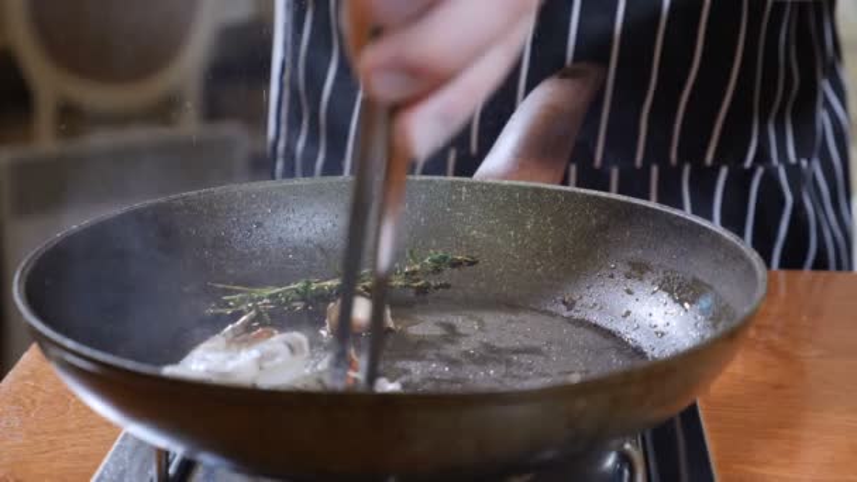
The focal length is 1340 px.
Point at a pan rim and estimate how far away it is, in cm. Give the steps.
Location: (402, 396)
Edge pixels: (19, 306), (763, 289)
Span in the image = sqrt((763 - 19)**2 + (306 - 289)**2) = 744 px
Physical span ~ 27.9 cm
Depth = focal length * physical span / span in the image = 1340 * 27.9 / 744 = 50.2 cm
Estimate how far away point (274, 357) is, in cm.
61.2
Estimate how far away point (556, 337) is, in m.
0.694
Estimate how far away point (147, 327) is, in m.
0.681
